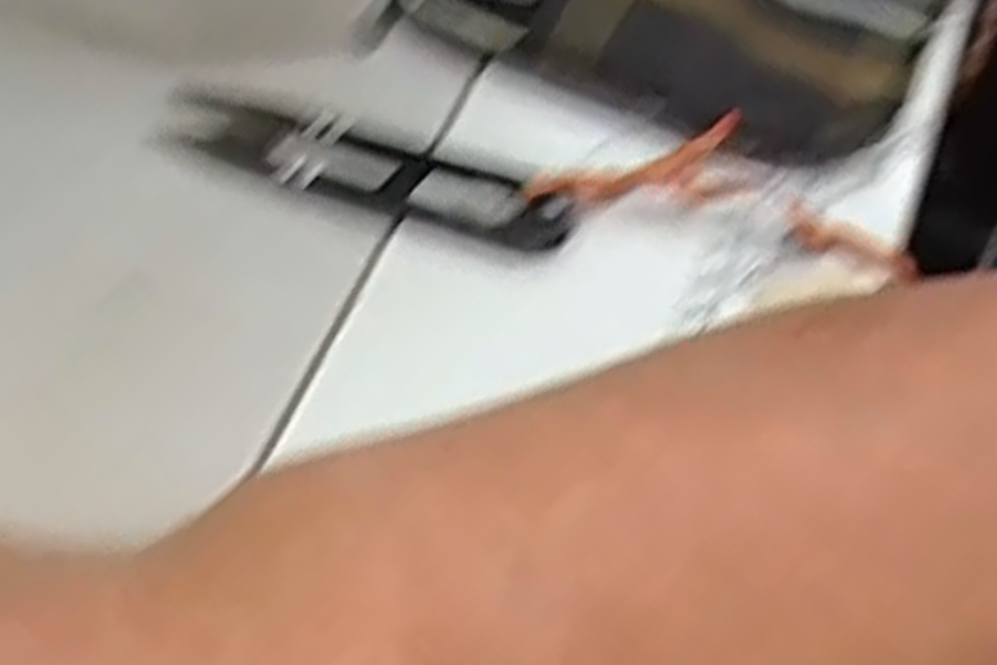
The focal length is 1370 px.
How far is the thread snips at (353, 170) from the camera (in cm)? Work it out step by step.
Edges: (176, 96), (574, 207)
True size ≈ 9.7 cm
Size in pixels = √((574 − 176)² + (207 − 96)²) = 413 px
Distance = focal length × true size / size in pixels = 1370 × 9.7 / 413 = 32.2 cm
